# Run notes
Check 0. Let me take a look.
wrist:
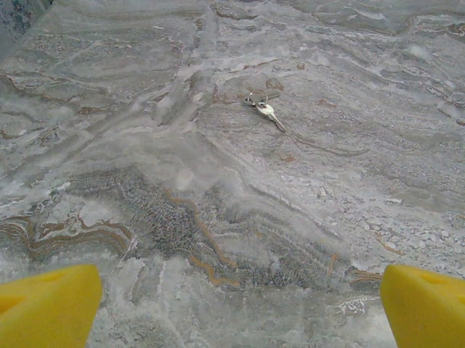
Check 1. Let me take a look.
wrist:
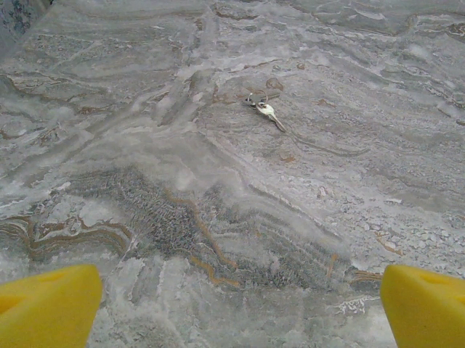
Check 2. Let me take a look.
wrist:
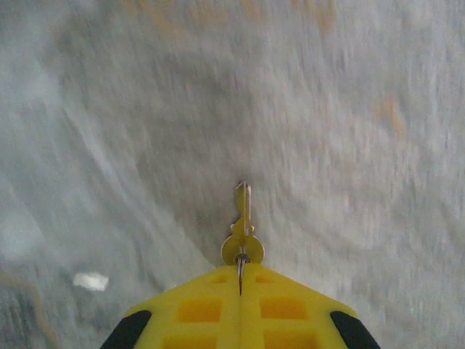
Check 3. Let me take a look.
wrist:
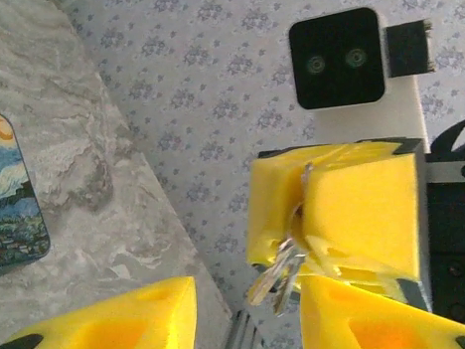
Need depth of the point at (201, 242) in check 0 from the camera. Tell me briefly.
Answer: Somewhere near 152 mm.
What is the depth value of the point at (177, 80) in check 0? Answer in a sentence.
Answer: I'd say 230 mm.
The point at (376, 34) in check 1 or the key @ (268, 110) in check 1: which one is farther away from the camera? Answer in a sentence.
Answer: The farther one is the point at (376, 34) in check 1.
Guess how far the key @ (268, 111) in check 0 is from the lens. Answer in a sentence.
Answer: It's about 206 mm away.
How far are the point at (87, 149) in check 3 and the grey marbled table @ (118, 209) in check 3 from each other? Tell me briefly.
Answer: Around 98 mm.
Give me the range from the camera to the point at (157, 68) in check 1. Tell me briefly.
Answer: 239 mm, roughly.
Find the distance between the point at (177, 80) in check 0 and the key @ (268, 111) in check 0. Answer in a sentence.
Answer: I get 80 mm.
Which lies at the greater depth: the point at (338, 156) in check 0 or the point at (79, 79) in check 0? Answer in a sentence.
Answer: I'd go with the point at (79, 79) in check 0.
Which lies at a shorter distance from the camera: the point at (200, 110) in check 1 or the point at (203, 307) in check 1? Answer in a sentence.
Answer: That's the point at (203, 307) in check 1.
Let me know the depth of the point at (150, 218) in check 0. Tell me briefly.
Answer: 160 mm or so.
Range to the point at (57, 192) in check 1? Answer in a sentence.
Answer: That's 169 mm.
